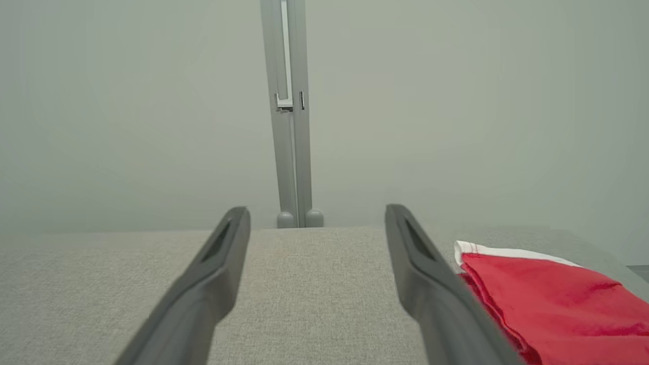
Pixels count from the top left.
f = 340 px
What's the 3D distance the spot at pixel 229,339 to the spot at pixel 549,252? 37.5cm.
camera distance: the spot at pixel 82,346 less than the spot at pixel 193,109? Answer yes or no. Yes.
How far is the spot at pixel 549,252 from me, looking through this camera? 41.8cm.
